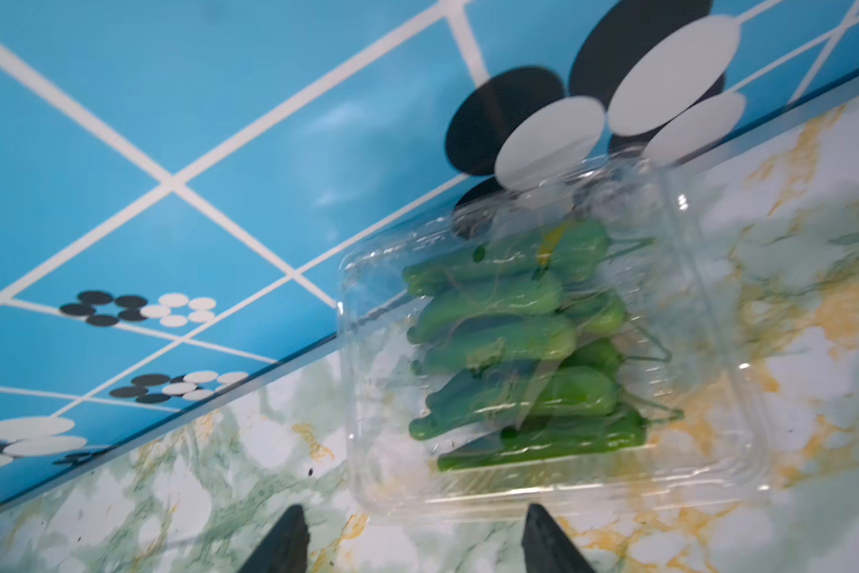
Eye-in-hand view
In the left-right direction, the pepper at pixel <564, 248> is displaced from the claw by 7.8 cm to the right.
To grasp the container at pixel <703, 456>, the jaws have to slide right.
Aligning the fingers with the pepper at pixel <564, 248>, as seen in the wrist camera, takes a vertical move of 2.9 cm up.
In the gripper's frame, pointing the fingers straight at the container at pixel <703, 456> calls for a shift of 14.1 cm to the right and 5.2 cm down.
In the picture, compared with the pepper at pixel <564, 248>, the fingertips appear lower.
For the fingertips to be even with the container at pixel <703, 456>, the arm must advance 7.2 cm.
